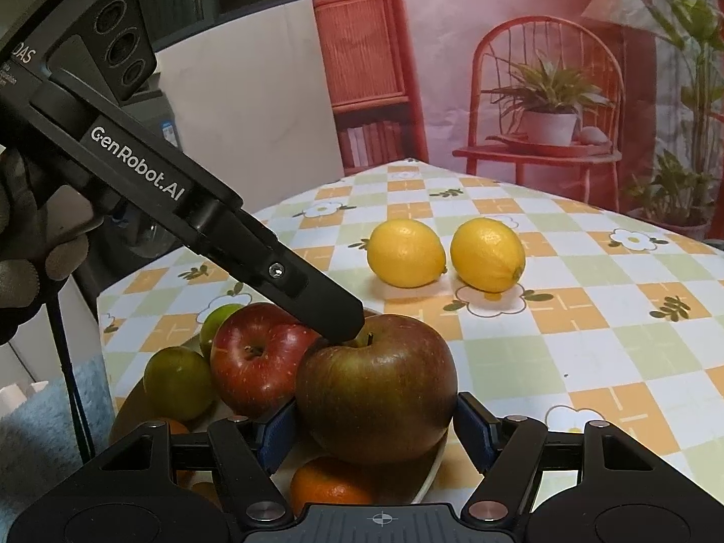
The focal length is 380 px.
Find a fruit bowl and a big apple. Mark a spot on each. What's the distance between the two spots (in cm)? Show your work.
Fruit bowl: at (399, 482), depth ≈ 15.0 cm
Big apple: at (376, 397), depth ≈ 11.5 cm
Offset across the image ≈ 4.7 cm
Depth offset = 15.0 - 11.5 = 3.5 cm
Distance = √(offset across the image² + depth offset²) = √(4.7² + 3.5²) = 5.9 cm
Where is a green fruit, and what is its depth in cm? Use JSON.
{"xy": [177, 381], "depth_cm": 19.2}
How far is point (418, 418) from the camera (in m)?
0.119
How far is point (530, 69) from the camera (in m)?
0.697
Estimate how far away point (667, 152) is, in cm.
73.8
